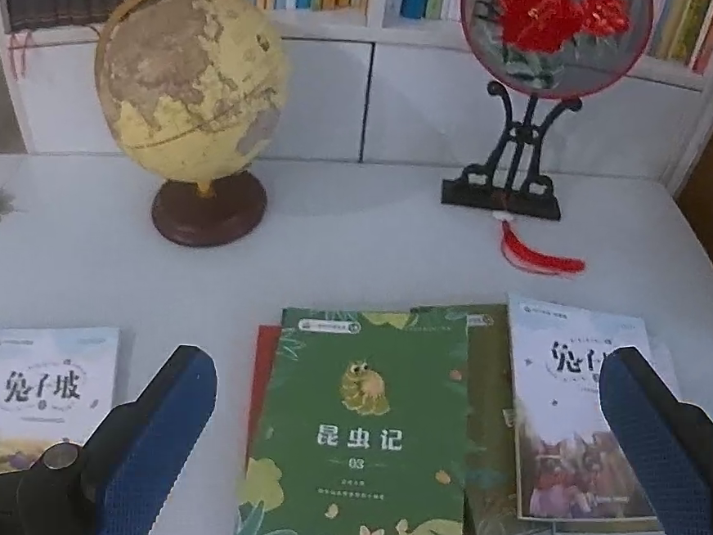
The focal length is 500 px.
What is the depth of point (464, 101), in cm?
62.8
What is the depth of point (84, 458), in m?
0.063
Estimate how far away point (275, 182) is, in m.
0.618
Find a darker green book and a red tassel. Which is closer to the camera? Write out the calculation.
Darker green book: at (486, 426), depth ≈ 38.1 cm
Red tassel: at (535, 258), depth ≈ 57.3 cm
Comparison: 38.1 < 57.3
Answer: darker green book
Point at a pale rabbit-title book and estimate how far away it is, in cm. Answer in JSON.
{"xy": [573, 426], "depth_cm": 38.2}
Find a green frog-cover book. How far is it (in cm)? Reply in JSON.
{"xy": [356, 439], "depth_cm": 36.0}
